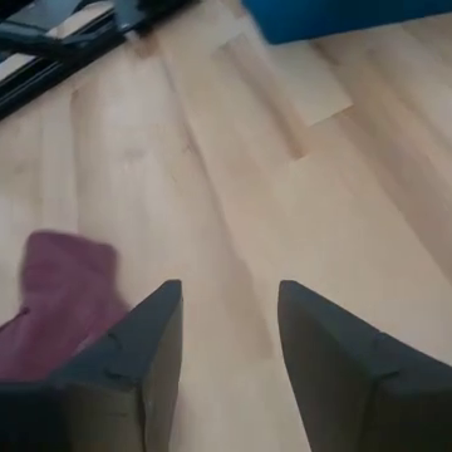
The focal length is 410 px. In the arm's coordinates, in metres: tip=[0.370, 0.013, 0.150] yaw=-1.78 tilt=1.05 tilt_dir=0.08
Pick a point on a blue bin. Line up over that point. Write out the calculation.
Blue bin: at (291, 19)
Where the gripper would land: (338, 410)
Gap right in the image ≈ 0.029 m, after correcting for the viewing angle (in raw pixels, the point is left of the landing spot)
Gap up in the image ≈ 0.333 m
Image right, in the arm's axes = (cos(yaw), sin(yaw)) = (cos(-1.78), sin(-1.78)) = (-0.208, -0.978)
Image up, in the arm's axes = (-sin(yaw), cos(yaw)) = (0.978, -0.208)
Move = gap right * image right + gap up * image up = 0.029 * (-0.208, -0.978) + 0.333 * (0.978, -0.208) = (0.320, -0.098) m
Target = tip + move = (0.370, 0.013) + (0.320, -0.098) = (0.690, -0.085) m
Length of the move = sqrt(0.320^2 + (-0.098)^2) = 0.335 m
Lined up to begin with (within 0.02 m)? 0.335 >= 0.02, so no
